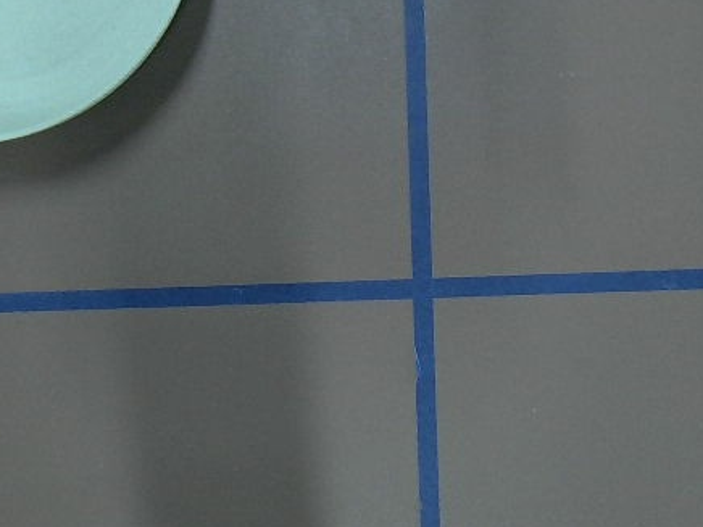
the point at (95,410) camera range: 38.2 centimeters
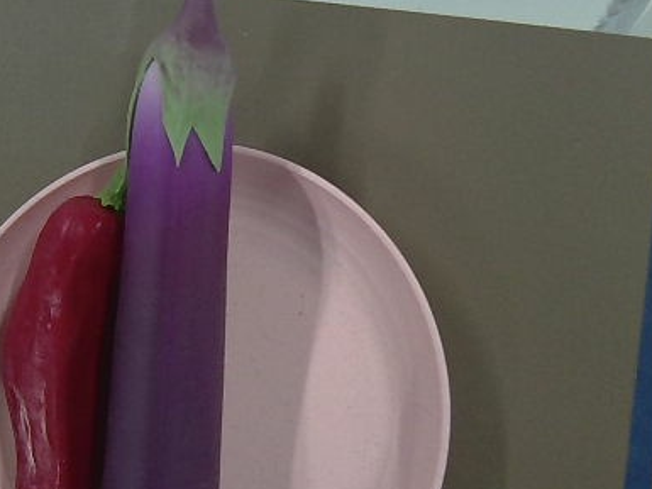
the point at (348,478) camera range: 30.6 centimeters
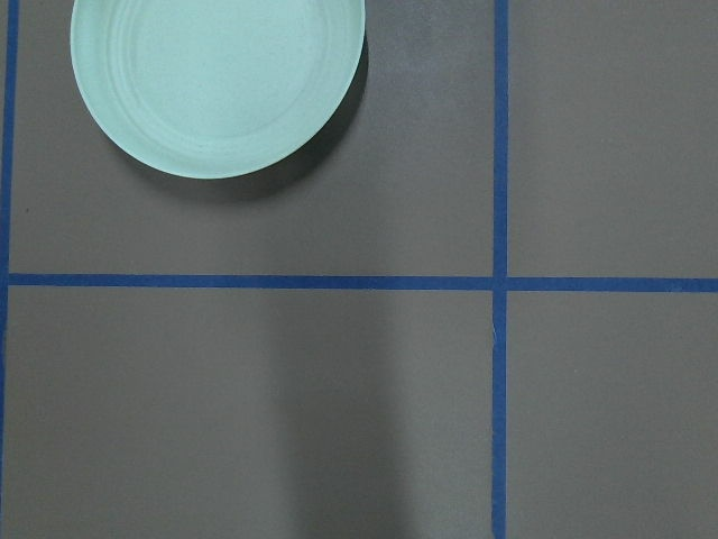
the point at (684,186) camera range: 37.0 centimeters
